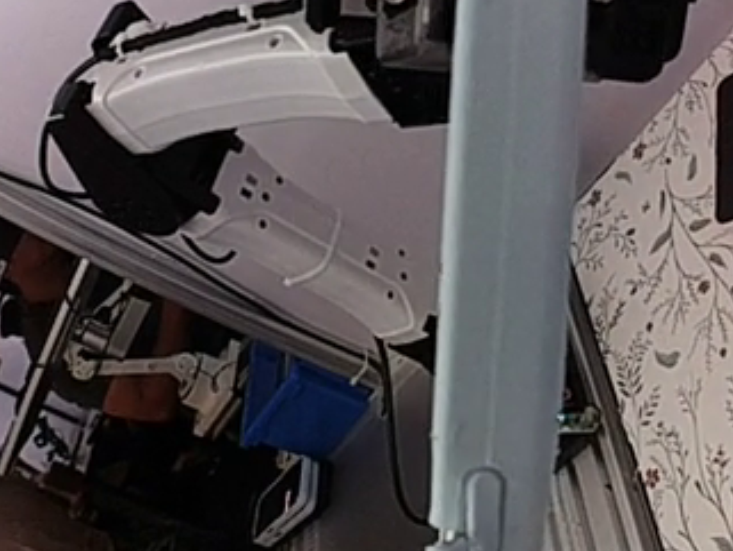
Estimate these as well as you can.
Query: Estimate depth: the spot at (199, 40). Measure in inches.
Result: 14.6in.
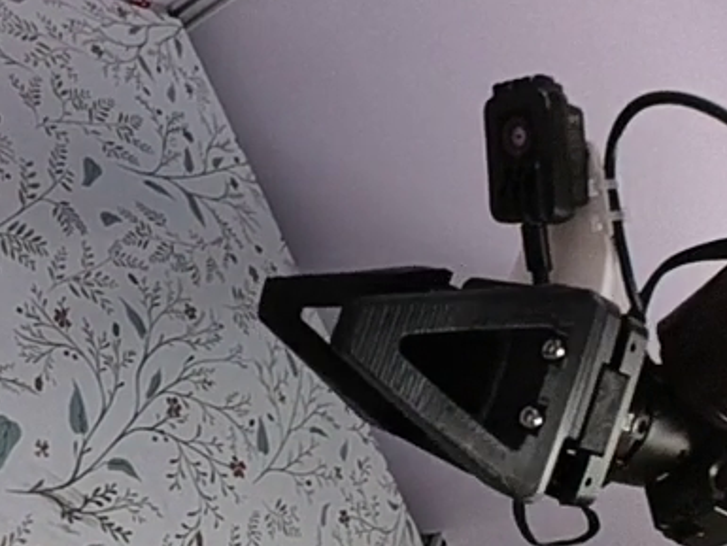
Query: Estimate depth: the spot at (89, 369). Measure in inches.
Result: 14.4in.
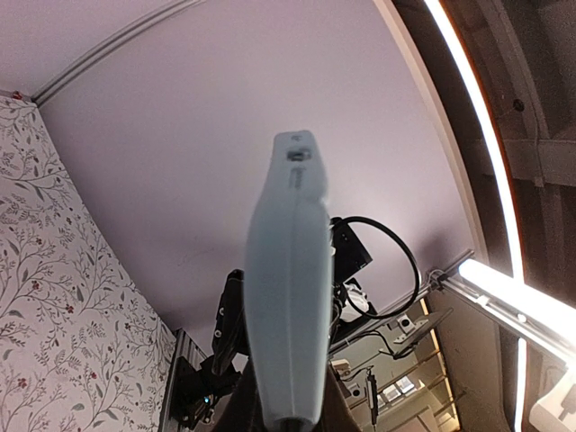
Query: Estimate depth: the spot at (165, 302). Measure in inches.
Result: 29.6in.
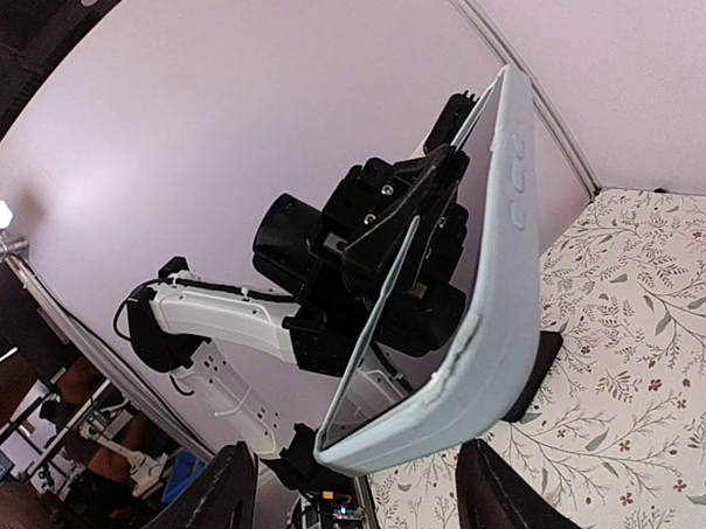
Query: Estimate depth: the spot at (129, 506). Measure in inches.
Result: 115.1in.
